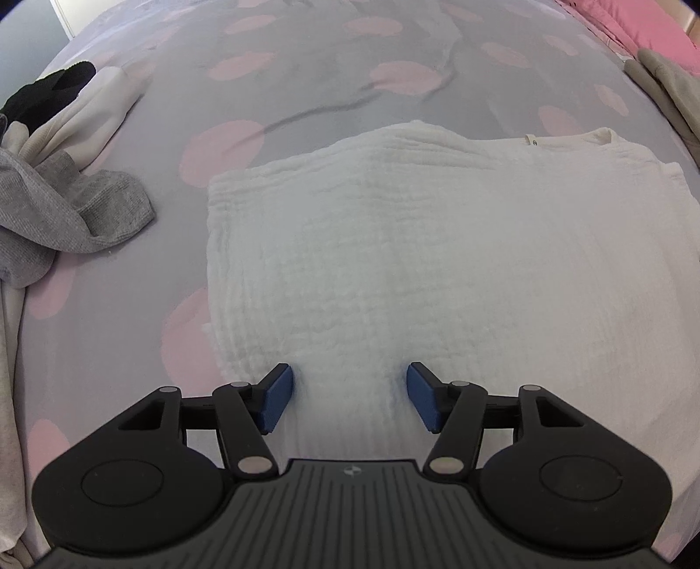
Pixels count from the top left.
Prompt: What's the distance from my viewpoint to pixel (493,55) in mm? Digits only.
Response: 298

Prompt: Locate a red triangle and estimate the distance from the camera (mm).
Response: Red triangle not visible.

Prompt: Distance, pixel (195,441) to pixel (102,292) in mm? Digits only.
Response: 127

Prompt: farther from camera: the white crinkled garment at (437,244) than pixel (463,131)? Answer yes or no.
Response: No.

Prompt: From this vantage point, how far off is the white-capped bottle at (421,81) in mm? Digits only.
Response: Not in frame.

